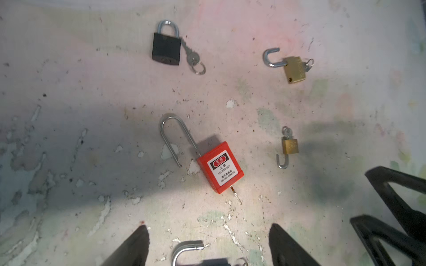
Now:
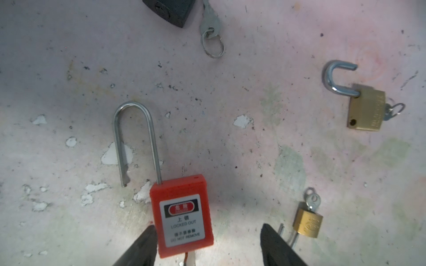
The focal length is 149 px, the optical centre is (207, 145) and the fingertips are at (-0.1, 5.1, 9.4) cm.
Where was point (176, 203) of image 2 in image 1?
[216, 159]
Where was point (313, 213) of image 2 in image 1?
[290, 139]
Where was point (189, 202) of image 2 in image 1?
[222, 156]
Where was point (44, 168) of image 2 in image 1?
[131, 176]
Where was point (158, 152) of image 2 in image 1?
[192, 138]
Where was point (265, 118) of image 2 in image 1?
[242, 96]
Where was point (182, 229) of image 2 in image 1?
[224, 172]
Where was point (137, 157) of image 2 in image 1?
[181, 148]
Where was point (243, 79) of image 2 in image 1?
[221, 80]
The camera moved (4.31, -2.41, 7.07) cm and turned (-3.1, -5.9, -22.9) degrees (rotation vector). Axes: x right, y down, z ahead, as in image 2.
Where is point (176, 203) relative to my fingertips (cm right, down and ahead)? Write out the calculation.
Same point in image 1: (216, 159)
Lens distortion: small
With the camera's turn undone = (216, 159) rotated by (3.1, 5.9, 22.9) degrees = (226, 157)
Parallax in x = 226 − 176 = 50 px
Pixels from centre = 226 − 207 = 19 px
Depth = (focal length × move right − pixels from centre × move ahead) / parallax = (149 × 4.31 − 19 × 7.07) / 50 = (642.19 − 134.33) / 50 = 507.86 / 50 = 10.2 cm
Right of the camera ≈ -2.1 cm
Down from the camera ≈ 3.7 cm
From the fingertips = (right, down, depth) − fingertips = (-2.1, 3.7, 10.2) − (-0.1, 5.1, 9.4) = (-2.0, -1.4, 0.8) cm
Would closing now pinch that exact spot? maybe
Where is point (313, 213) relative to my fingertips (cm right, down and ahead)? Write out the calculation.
Same point in image 1: (290, 139)
Lens distortion: small, but non-square pixels can throw off triangulation
Estimated depth ≈ 13.3 cm
Right of the camera ≈ 9.5 cm
Down from the camera ≈ 5.7 cm
From the fingertips = (right, down, depth) − fingertips = (9.5, 5.7, 13.3) − (-0.1, 5.1, 9.4) = (9.6, 0.6, 3.9) cm
Would closing now pinch that exact spot? no
